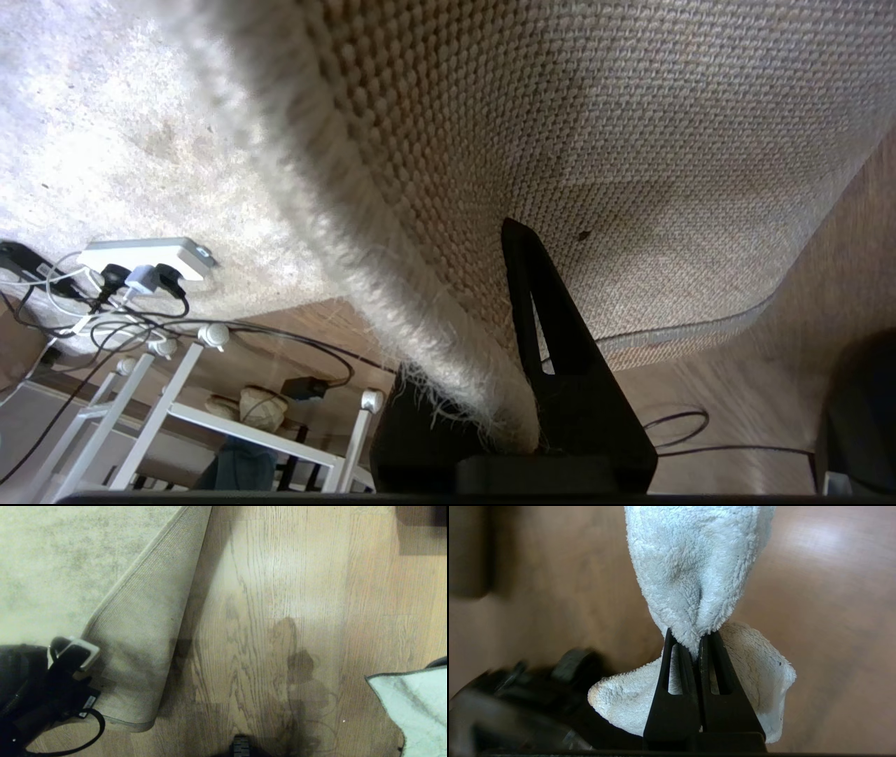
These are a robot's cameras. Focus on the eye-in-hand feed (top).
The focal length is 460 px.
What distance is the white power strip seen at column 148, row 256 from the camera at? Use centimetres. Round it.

Around 58 centimetres.

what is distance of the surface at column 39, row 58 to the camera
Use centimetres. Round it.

Close to 37 centimetres.

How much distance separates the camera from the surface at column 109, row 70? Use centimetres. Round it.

About 36 centimetres.

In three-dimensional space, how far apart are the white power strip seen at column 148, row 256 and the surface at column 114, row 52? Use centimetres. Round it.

Roughly 30 centimetres.

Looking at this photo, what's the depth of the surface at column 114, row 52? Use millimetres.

Roughly 348 millimetres.

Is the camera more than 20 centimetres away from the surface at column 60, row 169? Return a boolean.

True

